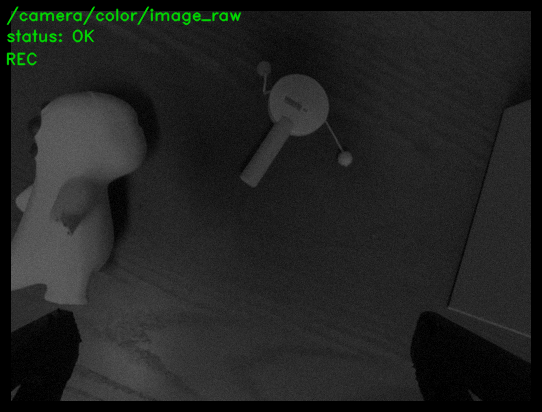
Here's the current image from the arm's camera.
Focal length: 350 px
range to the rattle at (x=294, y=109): 283 mm
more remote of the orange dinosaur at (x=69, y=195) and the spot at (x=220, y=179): the spot at (x=220, y=179)
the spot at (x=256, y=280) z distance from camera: 283 mm
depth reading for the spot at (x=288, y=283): 288 mm
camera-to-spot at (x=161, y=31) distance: 277 mm
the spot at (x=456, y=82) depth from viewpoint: 324 mm
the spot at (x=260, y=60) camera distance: 291 mm
